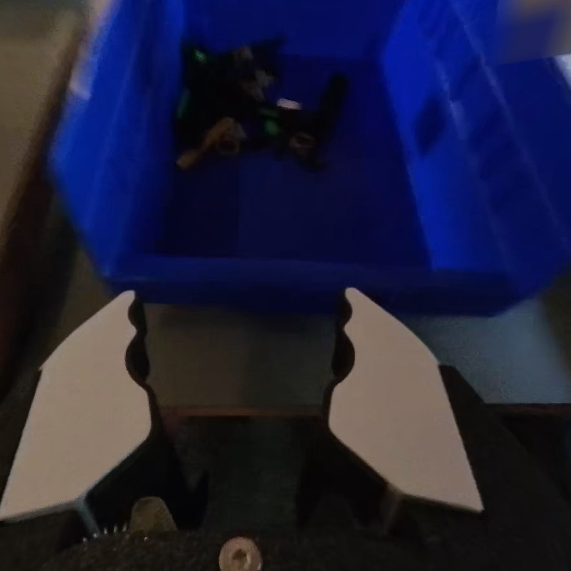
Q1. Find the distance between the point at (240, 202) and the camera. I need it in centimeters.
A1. Roughly 25.8 cm from the viewpoint.

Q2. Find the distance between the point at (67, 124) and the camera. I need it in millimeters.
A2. The point at (67, 124) sits about 134 mm away.

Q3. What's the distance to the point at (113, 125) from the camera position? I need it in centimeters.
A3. Around 17.1 cm.

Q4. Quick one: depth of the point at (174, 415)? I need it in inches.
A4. The camera is 7.6 in from the point at (174, 415).

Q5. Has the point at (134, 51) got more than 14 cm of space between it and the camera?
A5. Yes.

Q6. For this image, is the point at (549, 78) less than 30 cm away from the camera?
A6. Yes.

